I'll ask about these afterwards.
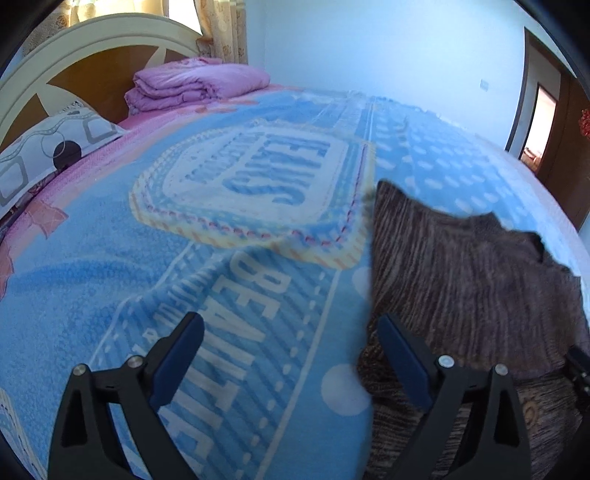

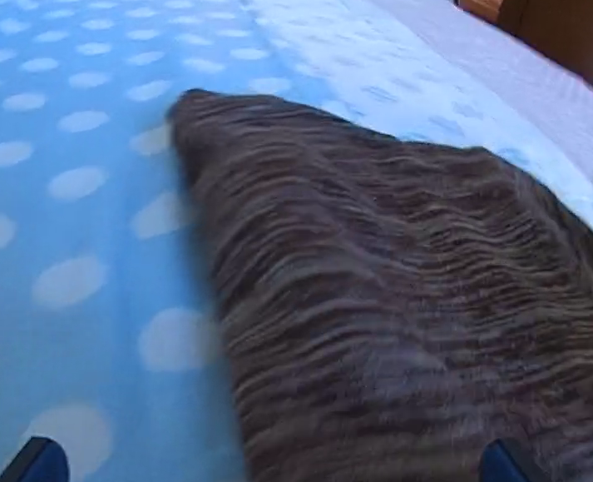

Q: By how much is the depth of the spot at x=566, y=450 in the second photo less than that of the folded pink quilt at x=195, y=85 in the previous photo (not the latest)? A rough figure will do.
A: 417 mm
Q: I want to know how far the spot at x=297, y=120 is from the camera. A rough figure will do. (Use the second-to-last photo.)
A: 407 mm
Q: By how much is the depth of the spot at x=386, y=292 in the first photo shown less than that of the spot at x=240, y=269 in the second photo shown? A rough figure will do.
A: 35 mm
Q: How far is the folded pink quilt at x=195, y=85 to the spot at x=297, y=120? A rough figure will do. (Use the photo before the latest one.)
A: 478 mm
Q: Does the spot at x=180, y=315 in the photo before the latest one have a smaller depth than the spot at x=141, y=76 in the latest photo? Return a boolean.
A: True
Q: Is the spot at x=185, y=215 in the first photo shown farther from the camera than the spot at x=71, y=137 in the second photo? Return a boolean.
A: False
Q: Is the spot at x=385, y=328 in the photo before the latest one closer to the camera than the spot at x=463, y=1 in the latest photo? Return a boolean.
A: True
